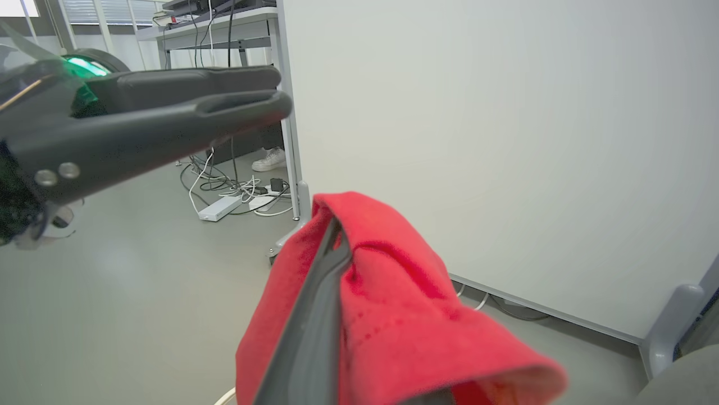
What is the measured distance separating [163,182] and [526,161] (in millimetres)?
1911

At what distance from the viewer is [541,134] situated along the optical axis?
0.520 meters

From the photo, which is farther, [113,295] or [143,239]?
[143,239]

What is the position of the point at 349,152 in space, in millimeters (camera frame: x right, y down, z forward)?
(-19, -142, 798)

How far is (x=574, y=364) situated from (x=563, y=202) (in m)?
0.383

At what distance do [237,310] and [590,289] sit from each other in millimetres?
885

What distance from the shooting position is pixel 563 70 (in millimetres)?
463

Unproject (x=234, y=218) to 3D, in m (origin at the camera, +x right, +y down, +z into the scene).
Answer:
(-0.552, 0.078, 1.243)

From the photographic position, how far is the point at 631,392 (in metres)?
0.526

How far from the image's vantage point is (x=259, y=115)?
0.393ft

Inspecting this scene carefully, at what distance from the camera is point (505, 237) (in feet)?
2.110

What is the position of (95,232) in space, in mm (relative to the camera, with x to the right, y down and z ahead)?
(-1165, 136, 1184)

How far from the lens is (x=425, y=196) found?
2.354ft

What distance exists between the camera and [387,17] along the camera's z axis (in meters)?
0.590

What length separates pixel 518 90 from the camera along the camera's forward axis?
0.512 meters

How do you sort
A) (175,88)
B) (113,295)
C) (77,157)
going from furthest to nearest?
1. (113,295)
2. (175,88)
3. (77,157)

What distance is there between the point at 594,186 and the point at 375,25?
0.563 metres

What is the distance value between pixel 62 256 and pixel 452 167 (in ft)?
4.871

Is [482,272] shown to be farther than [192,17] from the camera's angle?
No

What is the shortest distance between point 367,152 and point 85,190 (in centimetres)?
70.3

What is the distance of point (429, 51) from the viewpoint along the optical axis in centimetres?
57.1

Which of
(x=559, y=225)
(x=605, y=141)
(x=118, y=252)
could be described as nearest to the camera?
(x=605, y=141)

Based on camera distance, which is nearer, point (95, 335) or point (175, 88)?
point (175, 88)
